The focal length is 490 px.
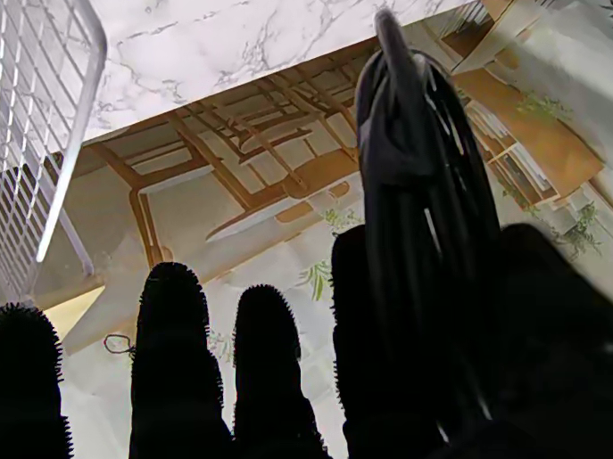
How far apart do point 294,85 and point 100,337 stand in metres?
0.579

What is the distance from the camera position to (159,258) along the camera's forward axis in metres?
0.690

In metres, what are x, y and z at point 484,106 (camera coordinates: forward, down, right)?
(1.016, -0.259, 0.371)

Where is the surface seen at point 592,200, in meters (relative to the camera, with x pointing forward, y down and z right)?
(0.978, -0.060, 0.569)

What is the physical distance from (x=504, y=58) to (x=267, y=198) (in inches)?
30.08

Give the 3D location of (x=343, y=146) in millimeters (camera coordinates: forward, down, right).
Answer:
(871, -150, 66)

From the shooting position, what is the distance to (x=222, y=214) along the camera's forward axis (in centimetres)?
74.7

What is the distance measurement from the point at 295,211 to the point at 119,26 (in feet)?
1.515

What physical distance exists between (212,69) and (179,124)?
364 millimetres

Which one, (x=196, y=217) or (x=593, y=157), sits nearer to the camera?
(x=196, y=217)

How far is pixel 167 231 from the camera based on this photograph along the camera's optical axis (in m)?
0.714

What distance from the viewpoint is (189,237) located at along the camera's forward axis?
28.21 inches

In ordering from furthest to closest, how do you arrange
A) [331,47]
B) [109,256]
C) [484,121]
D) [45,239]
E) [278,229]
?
[484,121] → [278,229] → [109,256] → [331,47] → [45,239]

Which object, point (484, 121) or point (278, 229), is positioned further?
point (484, 121)

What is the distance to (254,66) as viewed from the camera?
0.527 m

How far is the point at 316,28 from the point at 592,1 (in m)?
1.037

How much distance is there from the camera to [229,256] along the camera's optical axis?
71.5 centimetres

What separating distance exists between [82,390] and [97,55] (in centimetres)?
57.7

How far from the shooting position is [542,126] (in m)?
1.027

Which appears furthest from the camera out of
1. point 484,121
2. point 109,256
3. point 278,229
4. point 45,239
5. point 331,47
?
point 484,121

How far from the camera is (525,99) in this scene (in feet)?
3.538

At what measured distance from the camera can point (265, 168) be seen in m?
0.809

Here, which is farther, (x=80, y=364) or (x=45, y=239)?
(x=80, y=364)
